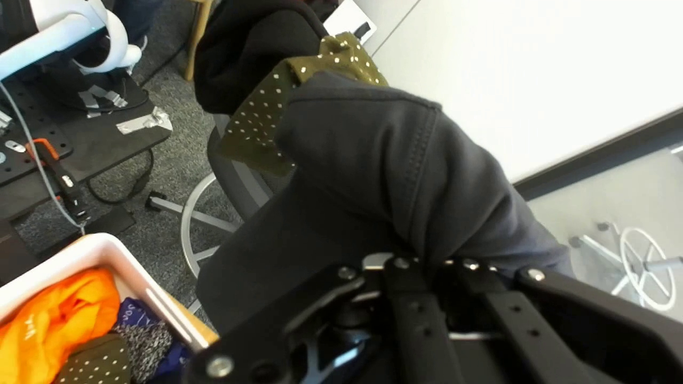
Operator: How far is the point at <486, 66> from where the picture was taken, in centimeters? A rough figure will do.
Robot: About 165 centimeters.
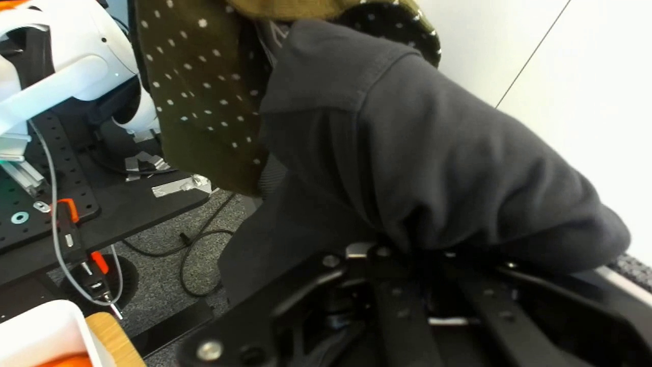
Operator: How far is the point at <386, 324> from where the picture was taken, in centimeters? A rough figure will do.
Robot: About 9 centimeters.
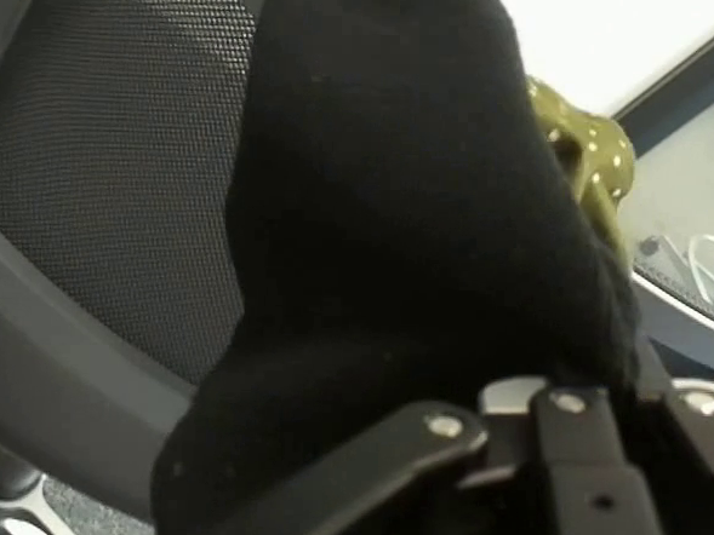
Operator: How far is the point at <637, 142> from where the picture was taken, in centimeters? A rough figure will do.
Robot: About 185 centimeters.
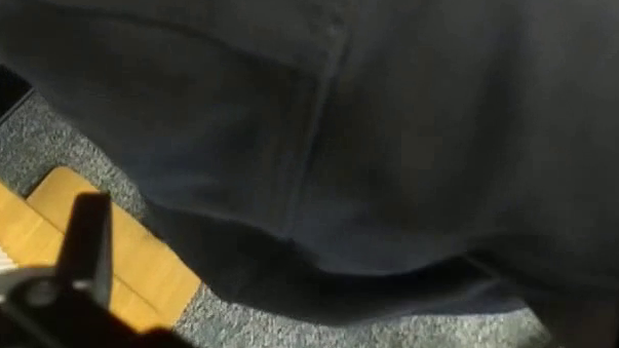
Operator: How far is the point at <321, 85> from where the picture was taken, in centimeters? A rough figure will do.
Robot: About 11 centimeters.
